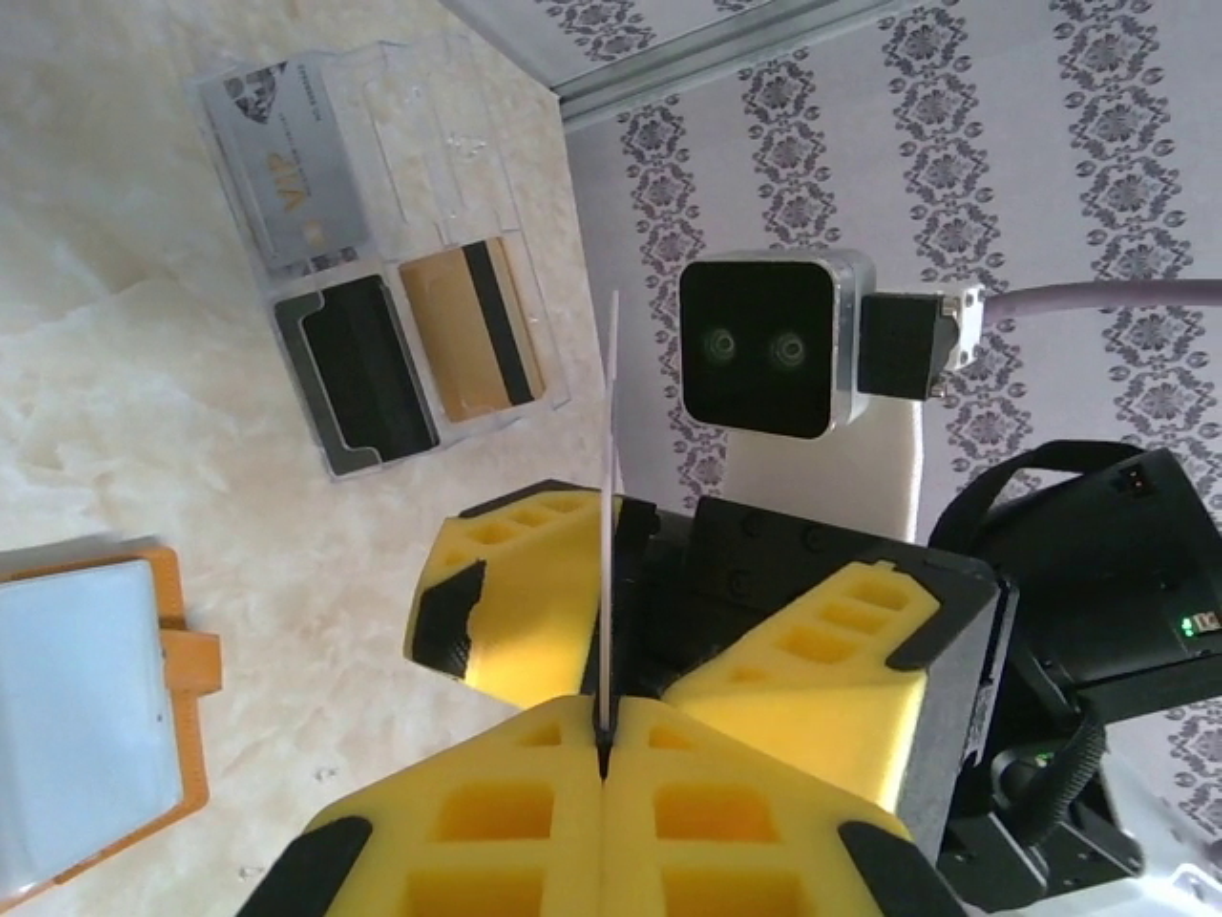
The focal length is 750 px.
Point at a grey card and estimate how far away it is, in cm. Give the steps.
Pixel: (270, 113)
Opposite edges: (256, 68), (318, 267)
Size in the image = sqrt((318 - 256)^2 + (267 - 68)^2) = 208 px
Physical size ≈ 9.2 cm
Depth = focal length * physical size / size in the image = 750 * 9.2 / 208 = 33.2 cm
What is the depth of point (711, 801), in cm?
7.1
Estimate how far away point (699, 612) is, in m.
0.190
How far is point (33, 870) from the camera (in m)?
0.232
